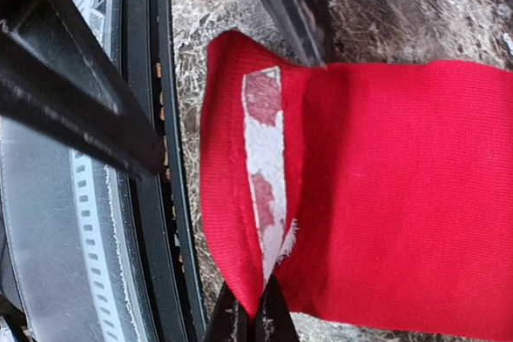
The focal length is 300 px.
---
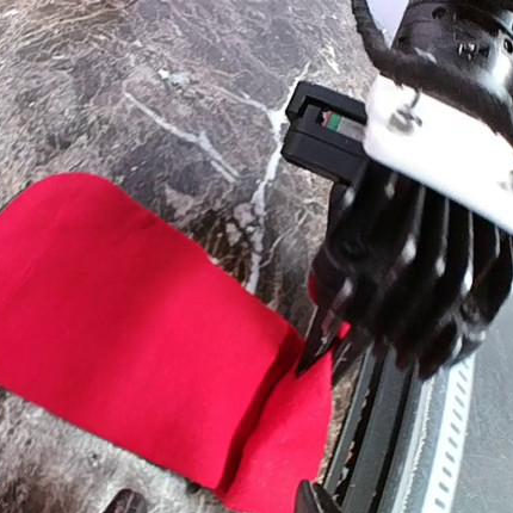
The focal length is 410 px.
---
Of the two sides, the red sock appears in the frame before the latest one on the right.
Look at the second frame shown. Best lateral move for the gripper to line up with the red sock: left.
